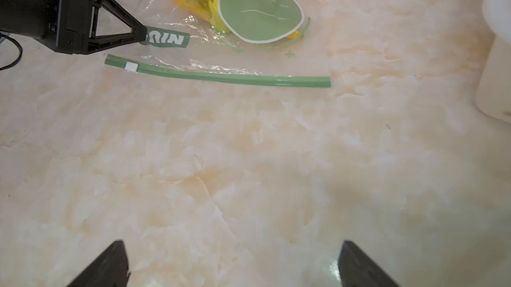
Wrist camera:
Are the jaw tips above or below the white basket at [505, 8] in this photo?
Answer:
Below
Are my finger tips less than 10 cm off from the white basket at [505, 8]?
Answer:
No
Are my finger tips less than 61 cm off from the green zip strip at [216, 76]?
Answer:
Yes
